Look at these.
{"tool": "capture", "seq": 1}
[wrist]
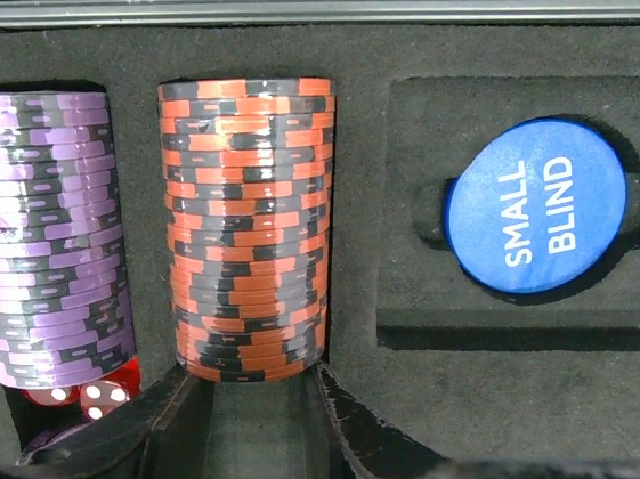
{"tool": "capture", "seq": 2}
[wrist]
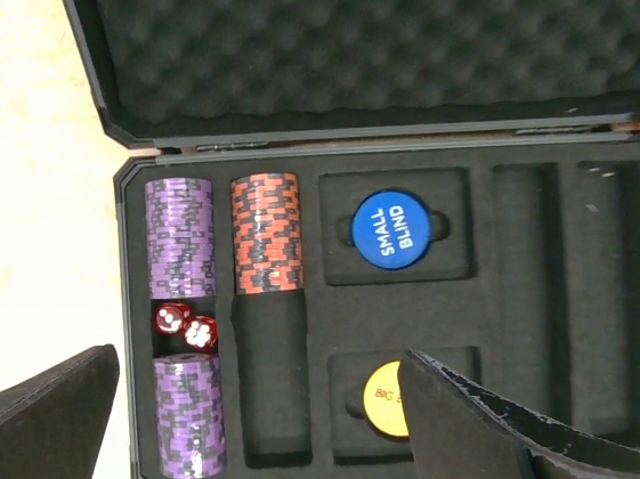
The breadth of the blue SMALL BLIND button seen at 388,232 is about 5 cm.
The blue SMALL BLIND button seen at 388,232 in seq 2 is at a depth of 31 cm.
